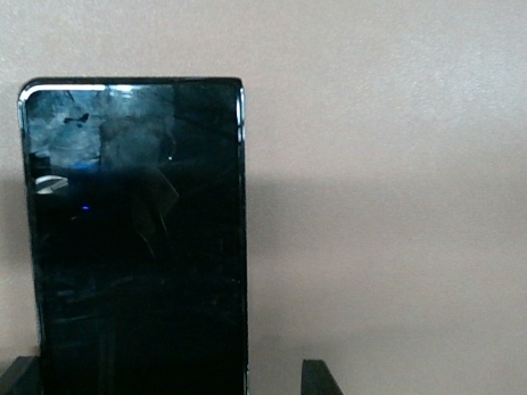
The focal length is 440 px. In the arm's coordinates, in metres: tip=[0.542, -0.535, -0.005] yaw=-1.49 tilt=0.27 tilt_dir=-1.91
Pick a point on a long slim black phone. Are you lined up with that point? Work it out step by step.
Long slim black phone: pixel (137, 254)
Going straight down, the gripper lands at: (172, 368)
Error right in the picture ≈ -0.012 m
Error up in the picture ≈ 0.051 m
Picture right, in the arm's axes = (cos(yaw), sin(yaw)) = (cos(-1.49), sin(-1.49)) = (0.081, -0.997)
Picture up, in the arm's axes = (-sin(yaw), cos(yaw)) = (0.997, 0.081)
Move = error right × picture right + error up × picture up = -0.012 × (0.081, -0.997) + 0.051 × (0.997, 0.081) = (0.050, 0.016) m
Goal = tip + move = (0.542, -0.535) + (0.050, 0.016) = (0.592, -0.519) m
Distance to move = √(0.050² + 0.016²) = 0.052 m
Lined up (within 0.02 m)? 0.052 ≥ 0.02, so no
